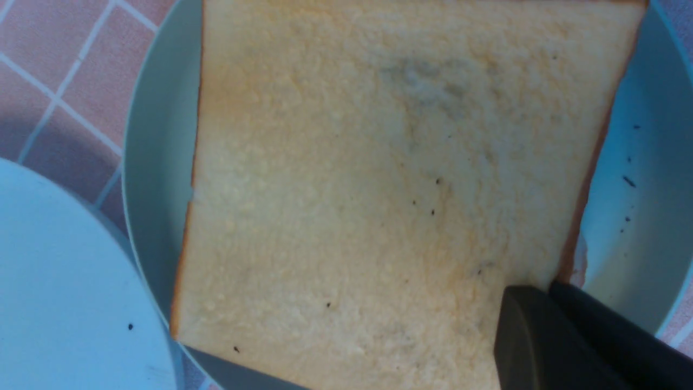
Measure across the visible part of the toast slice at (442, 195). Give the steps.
True size: about 10.0 cm
Edge pixels: (194, 195), (586, 195)
Size in the image = 586 - 194 = 392 px
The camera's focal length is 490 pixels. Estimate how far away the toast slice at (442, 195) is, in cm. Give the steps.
Depth = focal length * true size / size in the image = 490 * 10.0 / 392 = 12.5 cm
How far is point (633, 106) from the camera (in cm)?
16.4
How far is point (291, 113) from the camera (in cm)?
12.7
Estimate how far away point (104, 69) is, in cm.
20.4
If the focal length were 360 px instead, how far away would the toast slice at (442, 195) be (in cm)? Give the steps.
Depth = focal length * true size / size in the image = 360 * 10.0 / 392 = 9.2 cm
